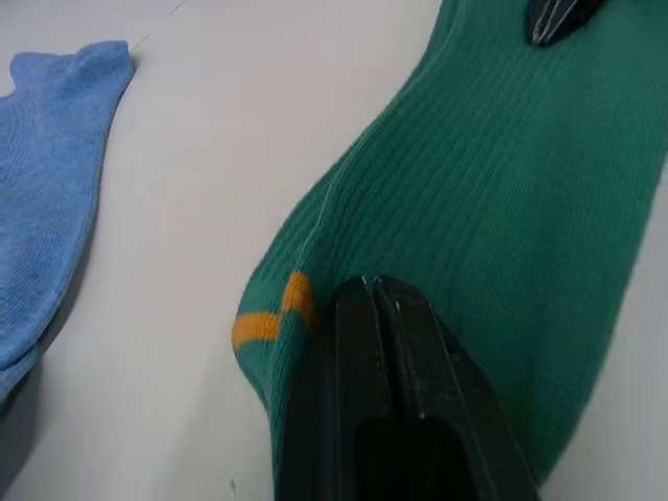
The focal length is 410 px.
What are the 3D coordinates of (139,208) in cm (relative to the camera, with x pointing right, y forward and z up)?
(-7.1, 15.2, 1.4)

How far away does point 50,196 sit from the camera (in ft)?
0.55

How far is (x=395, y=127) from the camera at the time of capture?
0.402 ft

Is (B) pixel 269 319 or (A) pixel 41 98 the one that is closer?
(B) pixel 269 319

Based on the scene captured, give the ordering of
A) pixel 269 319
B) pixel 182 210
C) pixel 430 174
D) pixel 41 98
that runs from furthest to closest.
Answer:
pixel 41 98 > pixel 182 210 > pixel 430 174 > pixel 269 319

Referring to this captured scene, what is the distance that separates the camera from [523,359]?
0.09m

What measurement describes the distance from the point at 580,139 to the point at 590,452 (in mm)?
84

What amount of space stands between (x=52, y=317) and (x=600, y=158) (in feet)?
0.56

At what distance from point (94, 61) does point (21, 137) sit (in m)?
0.05

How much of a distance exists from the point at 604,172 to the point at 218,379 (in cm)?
11.3

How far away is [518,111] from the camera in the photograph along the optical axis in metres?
0.13

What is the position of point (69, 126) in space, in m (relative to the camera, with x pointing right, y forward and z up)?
(-0.126, 0.197, 0.058)

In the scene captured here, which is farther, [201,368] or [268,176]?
[268,176]

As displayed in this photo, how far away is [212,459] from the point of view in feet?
0.31

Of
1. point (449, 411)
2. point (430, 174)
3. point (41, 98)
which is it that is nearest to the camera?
point (449, 411)

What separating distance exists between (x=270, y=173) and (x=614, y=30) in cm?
12.4

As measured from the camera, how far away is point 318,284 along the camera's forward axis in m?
0.09

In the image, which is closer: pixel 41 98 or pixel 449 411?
pixel 449 411

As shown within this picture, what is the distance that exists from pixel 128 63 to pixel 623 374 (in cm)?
24.9

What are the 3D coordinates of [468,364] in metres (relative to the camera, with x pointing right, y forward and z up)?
(0.022, 0.067, -0.019)

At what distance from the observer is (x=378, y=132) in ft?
0.40

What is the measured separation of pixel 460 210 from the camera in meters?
0.11

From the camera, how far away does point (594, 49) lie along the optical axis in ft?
0.44
